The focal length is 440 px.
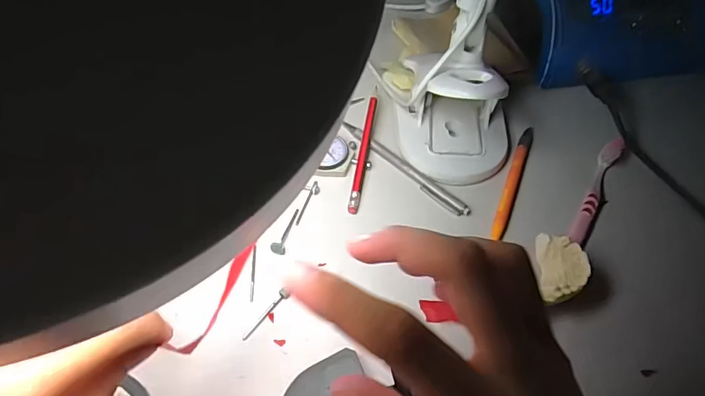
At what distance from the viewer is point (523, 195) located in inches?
14.15

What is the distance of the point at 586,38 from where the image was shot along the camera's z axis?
15.94 inches

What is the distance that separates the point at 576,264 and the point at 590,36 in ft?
0.767

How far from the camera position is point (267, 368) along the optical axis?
0.909ft

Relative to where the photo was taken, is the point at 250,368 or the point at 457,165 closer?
the point at 250,368

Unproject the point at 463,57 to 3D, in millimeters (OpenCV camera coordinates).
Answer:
(86, -109, 340)

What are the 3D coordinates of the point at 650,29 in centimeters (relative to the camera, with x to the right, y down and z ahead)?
(28.0, -15.8, 41.2)

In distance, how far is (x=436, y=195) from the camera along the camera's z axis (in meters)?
0.353

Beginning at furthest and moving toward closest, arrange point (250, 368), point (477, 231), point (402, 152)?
point (402, 152)
point (477, 231)
point (250, 368)

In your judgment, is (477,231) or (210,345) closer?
(210,345)

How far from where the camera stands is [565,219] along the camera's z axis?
0.339 meters

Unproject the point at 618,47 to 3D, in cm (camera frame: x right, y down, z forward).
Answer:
(24.9, -14.2, 41.2)

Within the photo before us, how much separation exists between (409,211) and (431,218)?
0.059ft

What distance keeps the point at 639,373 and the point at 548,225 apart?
112mm

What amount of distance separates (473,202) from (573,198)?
0.259 ft

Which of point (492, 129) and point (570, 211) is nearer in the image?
point (570, 211)

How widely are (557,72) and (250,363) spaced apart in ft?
1.212

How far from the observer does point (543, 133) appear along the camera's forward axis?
401mm

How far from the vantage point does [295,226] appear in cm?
34.0

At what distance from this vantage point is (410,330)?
14.7 centimetres

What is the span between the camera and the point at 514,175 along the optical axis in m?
0.361

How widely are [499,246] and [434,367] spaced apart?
0.060m

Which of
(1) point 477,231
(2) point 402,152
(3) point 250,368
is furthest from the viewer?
(2) point 402,152
